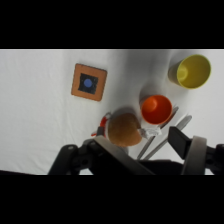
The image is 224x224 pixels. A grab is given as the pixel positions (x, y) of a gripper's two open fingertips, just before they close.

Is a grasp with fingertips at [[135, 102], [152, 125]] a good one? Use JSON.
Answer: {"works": true}

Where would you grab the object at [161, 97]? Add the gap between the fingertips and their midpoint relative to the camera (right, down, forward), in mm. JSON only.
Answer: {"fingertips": [[140, 116], [157, 93]], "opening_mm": 90, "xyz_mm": [116, -27, 386]}

